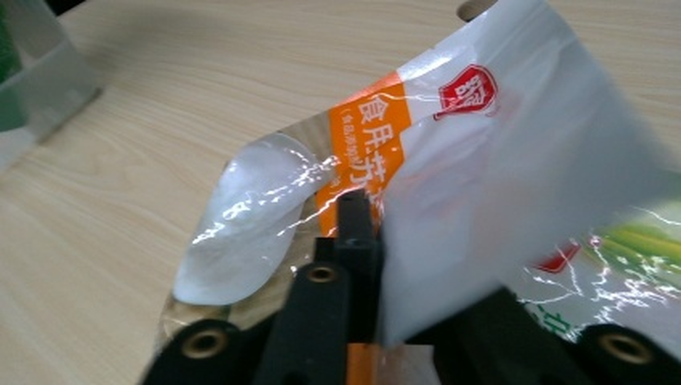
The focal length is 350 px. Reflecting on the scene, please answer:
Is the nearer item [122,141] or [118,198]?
[118,198]

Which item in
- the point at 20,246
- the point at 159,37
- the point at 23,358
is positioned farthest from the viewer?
the point at 159,37

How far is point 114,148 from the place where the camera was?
11.07 inches

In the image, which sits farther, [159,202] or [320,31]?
[320,31]

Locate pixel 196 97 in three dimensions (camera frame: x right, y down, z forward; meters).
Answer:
(-0.125, -0.084, 0.304)

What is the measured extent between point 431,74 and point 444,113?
2.5 centimetres

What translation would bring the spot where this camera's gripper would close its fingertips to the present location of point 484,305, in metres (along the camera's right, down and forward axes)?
(0.017, 0.014, -0.050)

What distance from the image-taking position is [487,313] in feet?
0.196

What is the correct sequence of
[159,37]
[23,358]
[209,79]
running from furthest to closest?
1. [159,37]
2. [209,79]
3. [23,358]

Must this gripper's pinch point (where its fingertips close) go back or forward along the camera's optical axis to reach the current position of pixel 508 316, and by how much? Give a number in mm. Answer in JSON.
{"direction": "back", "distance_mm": 54}

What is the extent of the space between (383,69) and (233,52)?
0.158 metres

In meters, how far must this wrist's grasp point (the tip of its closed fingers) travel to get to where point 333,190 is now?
0.030

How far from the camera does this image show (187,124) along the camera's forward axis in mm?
283

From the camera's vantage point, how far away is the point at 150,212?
23.0 centimetres

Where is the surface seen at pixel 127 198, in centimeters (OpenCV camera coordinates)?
(-14.8, 0.4, 24.3)

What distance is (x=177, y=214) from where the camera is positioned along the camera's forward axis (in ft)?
0.737

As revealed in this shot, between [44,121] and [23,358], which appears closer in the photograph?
[23,358]

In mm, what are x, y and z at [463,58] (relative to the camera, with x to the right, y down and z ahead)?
(45, -49, 127)

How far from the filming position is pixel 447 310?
6.5 centimetres

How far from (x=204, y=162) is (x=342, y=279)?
0.686 ft

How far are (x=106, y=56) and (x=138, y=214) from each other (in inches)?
10.38

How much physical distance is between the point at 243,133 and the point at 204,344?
0.223 metres

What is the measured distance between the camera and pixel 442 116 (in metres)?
0.121

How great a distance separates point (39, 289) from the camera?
0.683 ft

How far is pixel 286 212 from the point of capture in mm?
148

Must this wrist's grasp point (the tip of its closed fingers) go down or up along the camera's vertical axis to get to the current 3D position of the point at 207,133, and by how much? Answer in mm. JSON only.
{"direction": "up", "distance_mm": 52}

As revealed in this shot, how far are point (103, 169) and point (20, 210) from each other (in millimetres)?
63
